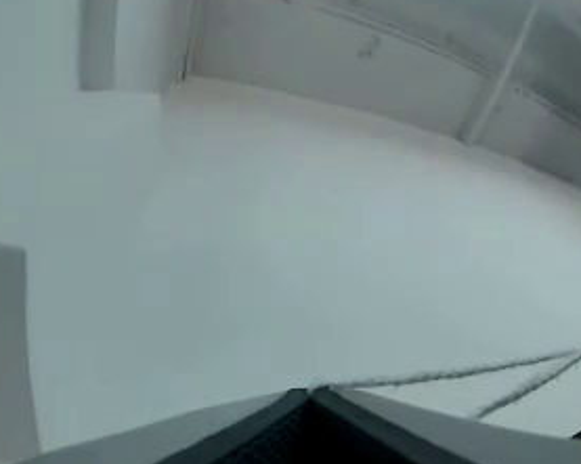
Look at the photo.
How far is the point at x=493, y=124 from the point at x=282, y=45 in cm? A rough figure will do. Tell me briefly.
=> roughly 147 cm
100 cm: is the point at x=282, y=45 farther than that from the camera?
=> yes
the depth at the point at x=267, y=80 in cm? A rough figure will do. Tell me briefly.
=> The camera is 155 cm from the point at x=267, y=80.
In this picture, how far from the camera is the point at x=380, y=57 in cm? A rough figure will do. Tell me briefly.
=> It's about 152 cm away.
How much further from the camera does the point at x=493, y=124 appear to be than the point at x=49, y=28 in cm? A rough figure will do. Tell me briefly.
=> Approximately 142 cm.
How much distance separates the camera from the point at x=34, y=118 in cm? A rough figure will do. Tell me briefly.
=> Depth: 42 cm.
